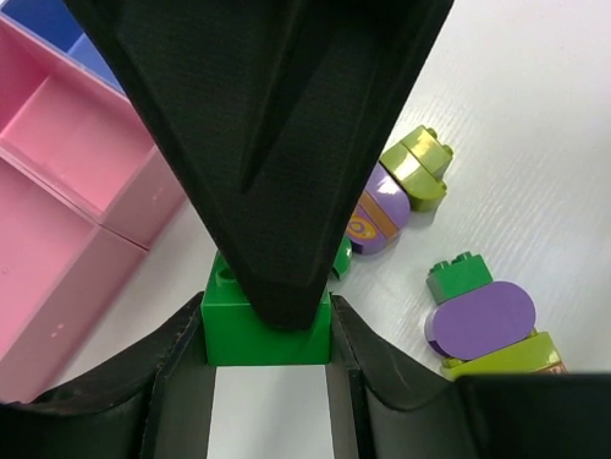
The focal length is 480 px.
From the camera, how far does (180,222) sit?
35.4 centimetres

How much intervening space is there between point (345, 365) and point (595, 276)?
0.298 m

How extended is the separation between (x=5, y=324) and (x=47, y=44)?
0.658 feet

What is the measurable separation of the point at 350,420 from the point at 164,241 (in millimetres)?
292

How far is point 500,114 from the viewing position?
356 millimetres

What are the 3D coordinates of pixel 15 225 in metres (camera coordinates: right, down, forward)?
(-0.223, -0.003, 0.360)

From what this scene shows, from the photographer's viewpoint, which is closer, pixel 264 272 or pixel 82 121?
pixel 264 272

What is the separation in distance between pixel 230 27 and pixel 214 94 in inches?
0.47

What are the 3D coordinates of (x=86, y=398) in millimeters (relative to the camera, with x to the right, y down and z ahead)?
(-33, 25, 69)

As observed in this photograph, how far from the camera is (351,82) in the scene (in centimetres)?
9.4

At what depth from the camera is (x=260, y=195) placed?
9.7 cm

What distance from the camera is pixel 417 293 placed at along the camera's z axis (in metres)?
0.328

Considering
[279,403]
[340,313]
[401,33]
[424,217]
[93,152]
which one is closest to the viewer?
[401,33]

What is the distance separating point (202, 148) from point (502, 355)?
0.835ft

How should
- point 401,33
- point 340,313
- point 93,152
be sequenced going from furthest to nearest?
point 93,152 > point 340,313 > point 401,33

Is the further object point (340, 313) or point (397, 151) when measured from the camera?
point (397, 151)

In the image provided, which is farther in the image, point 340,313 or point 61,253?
point 61,253

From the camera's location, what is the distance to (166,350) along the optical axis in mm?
96

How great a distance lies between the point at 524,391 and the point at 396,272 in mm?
305

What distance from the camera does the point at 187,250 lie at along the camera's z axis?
0.348 m

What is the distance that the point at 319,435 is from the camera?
1.014 feet

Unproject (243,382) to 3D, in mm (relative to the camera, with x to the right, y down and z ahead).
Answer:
(-42, 104, 321)

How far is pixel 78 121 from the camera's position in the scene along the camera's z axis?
14.94 inches
